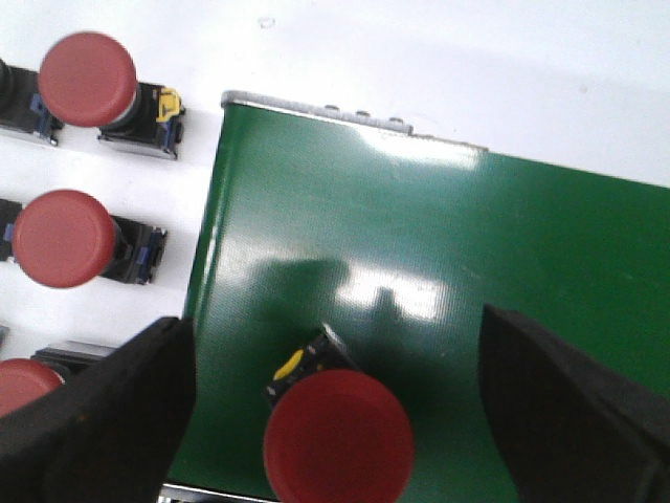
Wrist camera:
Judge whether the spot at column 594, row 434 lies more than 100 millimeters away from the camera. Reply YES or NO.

NO

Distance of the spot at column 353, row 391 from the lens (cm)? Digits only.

13.0

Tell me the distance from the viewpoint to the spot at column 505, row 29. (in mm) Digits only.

294

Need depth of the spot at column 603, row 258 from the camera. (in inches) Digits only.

8.3

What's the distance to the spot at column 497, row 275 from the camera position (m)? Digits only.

0.210

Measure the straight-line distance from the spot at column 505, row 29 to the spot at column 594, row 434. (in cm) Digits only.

26.7

